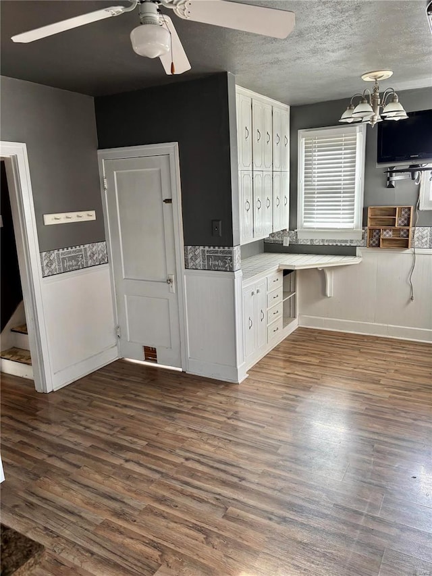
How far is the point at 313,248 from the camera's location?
515 centimetres

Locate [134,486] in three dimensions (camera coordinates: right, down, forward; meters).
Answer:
(-0.49, 1.19, 2.54)

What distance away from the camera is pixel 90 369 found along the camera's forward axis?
4.19 m

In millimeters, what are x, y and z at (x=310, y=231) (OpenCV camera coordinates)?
(1137, -685, 5109)

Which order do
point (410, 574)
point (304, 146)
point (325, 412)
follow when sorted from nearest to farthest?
point (410, 574)
point (325, 412)
point (304, 146)

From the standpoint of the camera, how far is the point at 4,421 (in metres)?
3.33

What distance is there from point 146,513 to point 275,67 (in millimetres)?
3180

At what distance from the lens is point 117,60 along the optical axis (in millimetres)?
2898

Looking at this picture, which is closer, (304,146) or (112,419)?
(112,419)

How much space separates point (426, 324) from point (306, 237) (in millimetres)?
1664

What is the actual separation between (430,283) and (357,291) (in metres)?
0.77

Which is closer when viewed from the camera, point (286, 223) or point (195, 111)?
point (195, 111)

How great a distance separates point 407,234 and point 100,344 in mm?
3444

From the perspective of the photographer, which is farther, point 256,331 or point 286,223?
point 286,223

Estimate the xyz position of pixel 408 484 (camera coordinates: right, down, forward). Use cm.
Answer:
(111, 114, 245)

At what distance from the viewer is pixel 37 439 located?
3.08 m

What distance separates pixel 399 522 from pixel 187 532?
1092mm

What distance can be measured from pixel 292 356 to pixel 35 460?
102 inches

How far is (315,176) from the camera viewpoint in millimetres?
4965

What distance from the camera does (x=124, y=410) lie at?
346 cm

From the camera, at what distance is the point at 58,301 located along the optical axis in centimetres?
383

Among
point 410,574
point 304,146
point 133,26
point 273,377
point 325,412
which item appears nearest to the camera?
point 410,574

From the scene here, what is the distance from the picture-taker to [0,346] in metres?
4.49
